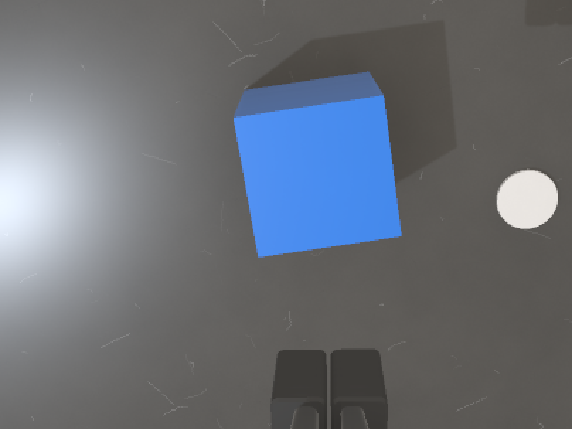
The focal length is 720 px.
How far away along the pointing direction is the coin from the gripper fingertips? Reply in plain English.
0.155 metres from the fingertips.
How far away along the pointing direction is pixel [378, 102] from the gripper fingertips? Reply in plain English.
0.103 metres from the fingertips.
How far away along the pointing direction is the cube at [317, 164] from the gripper fingertips? Reply in plain English.
0.103 metres from the fingertips.
Work out how much the end effector should move sideways and vertically to point at the cube at [317, 164]. Reply in plain English.
0.003 metres to the left and 0.017 metres up to line up with the cube at [317, 164].
In the wrist cam, what up/down offset separates the end effector's pointing axis from pixel [378, 102]? Reply in plain English.
About 0.038 metres up.
Which way to the coin from the tool tip, left or right? Reply in plain English.
Right!
Is pixel [378, 102] to your left, gripper-wise?
nope
